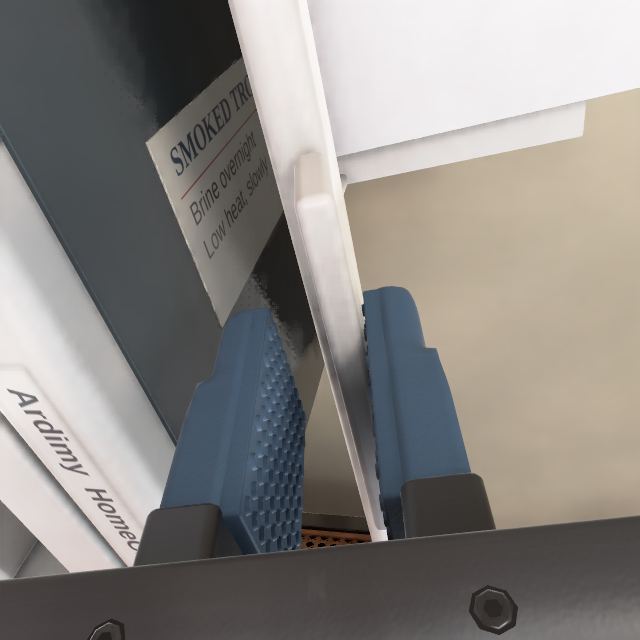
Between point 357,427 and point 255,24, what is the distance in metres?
0.082

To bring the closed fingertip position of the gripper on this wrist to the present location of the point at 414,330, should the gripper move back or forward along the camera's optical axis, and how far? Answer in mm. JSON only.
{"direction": "back", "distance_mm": 27}

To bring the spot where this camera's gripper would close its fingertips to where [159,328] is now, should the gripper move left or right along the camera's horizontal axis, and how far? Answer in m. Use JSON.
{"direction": "left", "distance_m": 0.054}

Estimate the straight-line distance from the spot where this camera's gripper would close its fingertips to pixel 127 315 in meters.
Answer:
0.066

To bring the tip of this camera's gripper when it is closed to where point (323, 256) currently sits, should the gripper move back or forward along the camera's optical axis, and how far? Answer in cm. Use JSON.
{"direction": "back", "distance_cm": 3.7}

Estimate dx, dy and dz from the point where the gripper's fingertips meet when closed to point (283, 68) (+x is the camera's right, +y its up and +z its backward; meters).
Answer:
(-0.009, 0.054, 0.035)

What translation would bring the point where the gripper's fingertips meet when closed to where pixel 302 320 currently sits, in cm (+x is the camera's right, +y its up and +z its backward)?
(-1.3, 0.9, -18.3)

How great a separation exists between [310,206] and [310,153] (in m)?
0.020

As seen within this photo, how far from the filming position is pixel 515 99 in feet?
1.216

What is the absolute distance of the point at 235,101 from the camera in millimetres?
232

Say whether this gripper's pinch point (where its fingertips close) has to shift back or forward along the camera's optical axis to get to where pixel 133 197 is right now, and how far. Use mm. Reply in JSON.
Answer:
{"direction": "forward", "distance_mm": 32}

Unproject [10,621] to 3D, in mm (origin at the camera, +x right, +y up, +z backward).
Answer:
(-38, -37, -66)

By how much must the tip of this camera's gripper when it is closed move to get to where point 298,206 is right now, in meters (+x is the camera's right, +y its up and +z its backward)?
(-0.006, 0.028, 0.042)

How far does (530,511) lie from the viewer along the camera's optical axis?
0.971 meters

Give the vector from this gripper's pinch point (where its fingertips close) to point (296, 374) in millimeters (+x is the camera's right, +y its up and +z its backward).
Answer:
(-16, -21, -170)

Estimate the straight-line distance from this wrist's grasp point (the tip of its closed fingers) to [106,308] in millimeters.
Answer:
66

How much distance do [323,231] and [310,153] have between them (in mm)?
21

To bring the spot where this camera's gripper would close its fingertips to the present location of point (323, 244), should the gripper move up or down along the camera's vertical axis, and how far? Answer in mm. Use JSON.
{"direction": "up", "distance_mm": 23}

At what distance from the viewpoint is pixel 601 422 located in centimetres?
80.8

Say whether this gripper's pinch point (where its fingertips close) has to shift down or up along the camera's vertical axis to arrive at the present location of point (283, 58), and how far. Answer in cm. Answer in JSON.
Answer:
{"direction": "up", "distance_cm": 5.5}
